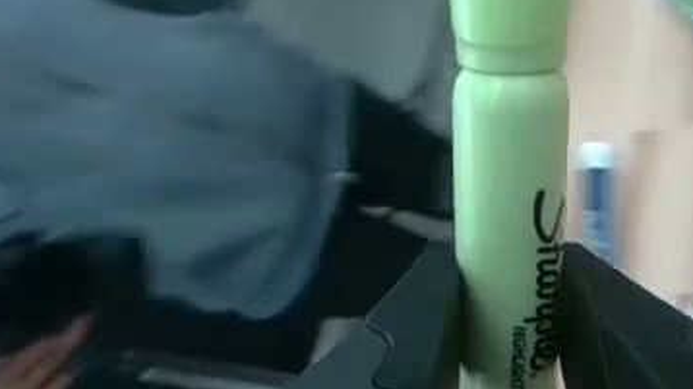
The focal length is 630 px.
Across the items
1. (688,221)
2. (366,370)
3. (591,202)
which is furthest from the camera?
(591,202)

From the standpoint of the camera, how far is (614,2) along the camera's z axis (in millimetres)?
430

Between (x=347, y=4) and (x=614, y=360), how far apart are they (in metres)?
3.064

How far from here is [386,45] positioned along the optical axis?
8.301ft

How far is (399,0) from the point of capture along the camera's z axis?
8.372ft

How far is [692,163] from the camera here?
337mm

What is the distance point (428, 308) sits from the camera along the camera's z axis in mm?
80

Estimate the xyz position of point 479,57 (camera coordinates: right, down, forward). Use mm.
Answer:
(18, -18, 82)

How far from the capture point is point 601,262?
3.66 inches

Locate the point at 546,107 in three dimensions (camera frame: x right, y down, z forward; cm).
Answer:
(2.7, -1.2, 8.3)

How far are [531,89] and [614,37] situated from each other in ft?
1.276

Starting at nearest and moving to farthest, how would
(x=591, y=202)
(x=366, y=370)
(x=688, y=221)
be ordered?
(x=366, y=370) < (x=688, y=221) < (x=591, y=202)

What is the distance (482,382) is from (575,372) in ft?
0.049

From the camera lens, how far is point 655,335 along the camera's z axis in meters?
0.068

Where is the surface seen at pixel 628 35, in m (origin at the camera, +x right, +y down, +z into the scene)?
(0.195, -0.110, 0.409)

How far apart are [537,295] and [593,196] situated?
31.5 cm

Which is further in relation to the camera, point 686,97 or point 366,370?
point 686,97

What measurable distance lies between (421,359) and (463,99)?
36 mm

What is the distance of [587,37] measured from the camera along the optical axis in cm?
44.4

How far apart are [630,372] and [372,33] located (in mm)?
2697

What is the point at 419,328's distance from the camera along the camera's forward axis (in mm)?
75
